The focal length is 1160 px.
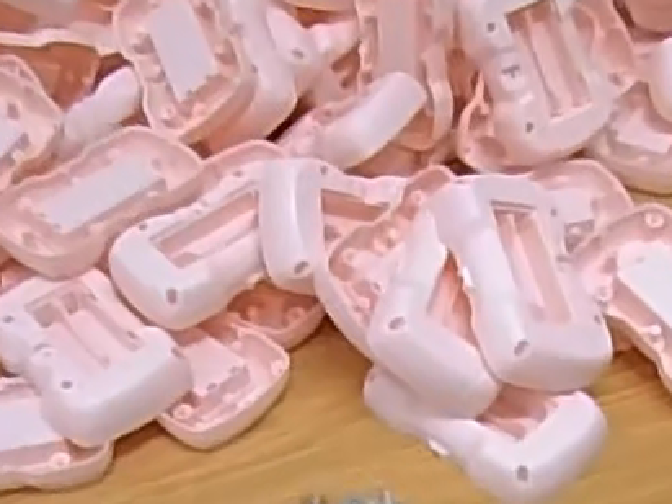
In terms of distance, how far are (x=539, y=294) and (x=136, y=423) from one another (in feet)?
0.523

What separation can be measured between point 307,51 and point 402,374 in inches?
8.17

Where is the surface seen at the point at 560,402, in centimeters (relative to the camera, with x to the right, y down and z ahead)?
(8.2, 5.5, 42.7)

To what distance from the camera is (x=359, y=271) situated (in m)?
0.444

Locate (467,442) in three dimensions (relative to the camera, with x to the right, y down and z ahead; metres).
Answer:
(0.047, 0.069, 0.421)

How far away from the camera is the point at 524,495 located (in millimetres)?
405

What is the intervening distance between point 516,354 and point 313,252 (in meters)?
0.089

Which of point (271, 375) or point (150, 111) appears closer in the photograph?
point (271, 375)

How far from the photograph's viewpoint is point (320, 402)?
0.457 meters

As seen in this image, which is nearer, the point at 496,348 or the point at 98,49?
the point at 496,348

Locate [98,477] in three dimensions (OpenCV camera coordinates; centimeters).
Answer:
(-8.9, 8.4, 43.1)

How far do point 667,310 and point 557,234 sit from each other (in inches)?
2.02

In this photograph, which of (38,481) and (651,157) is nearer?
(38,481)

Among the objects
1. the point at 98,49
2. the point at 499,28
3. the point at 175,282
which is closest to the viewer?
the point at 175,282

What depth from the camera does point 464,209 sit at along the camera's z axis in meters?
0.438

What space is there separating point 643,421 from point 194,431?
16.9cm

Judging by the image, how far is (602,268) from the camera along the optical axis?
0.470m

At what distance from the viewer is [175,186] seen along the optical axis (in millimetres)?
503

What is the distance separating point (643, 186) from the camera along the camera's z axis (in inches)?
21.70

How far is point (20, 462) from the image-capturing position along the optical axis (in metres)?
0.430

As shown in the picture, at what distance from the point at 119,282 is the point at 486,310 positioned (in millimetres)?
151

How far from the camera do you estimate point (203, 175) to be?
51.0 cm

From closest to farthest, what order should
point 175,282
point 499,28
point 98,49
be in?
point 175,282, point 499,28, point 98,49
